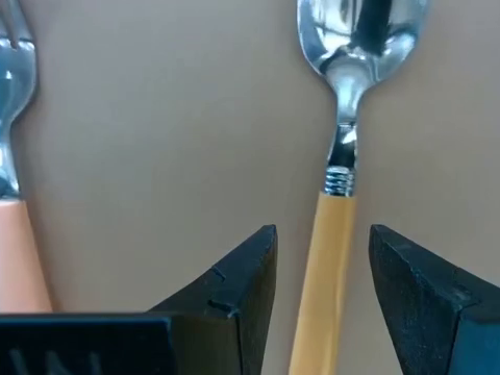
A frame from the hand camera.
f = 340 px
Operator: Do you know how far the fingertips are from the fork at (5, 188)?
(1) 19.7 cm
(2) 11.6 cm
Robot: (2)
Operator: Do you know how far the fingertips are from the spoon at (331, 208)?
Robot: 1.8 cm
